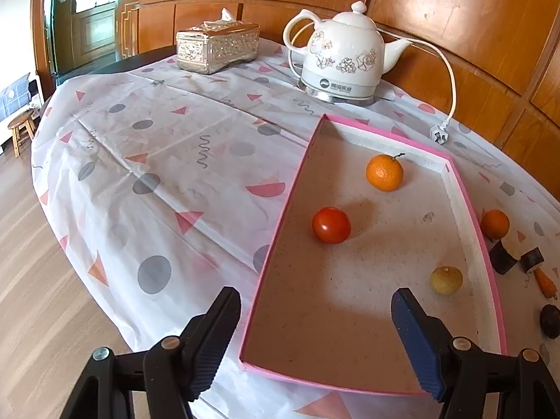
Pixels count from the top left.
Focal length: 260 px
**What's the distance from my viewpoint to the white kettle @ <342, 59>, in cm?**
36.2

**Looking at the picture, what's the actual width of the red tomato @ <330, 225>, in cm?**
3.0

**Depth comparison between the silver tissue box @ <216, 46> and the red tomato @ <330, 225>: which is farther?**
silver tissue box

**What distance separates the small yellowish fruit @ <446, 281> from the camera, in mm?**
183

